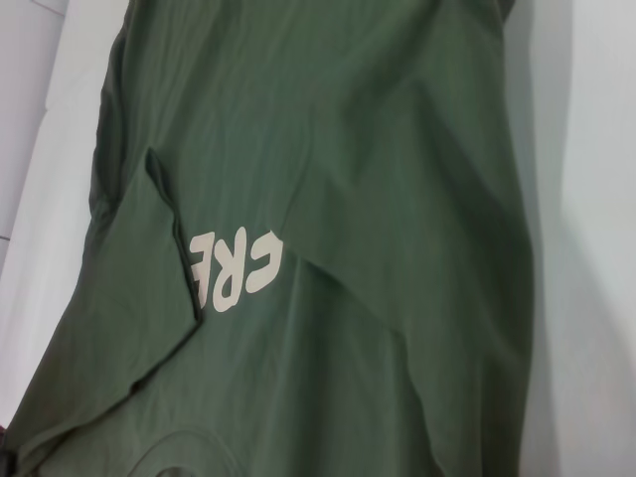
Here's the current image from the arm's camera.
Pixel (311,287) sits 280mm from the camera.
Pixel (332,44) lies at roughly 335mm from the camera.
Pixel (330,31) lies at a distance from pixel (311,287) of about 153mm.
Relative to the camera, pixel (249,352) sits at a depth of 320mm.
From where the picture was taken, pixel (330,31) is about 342mm away.
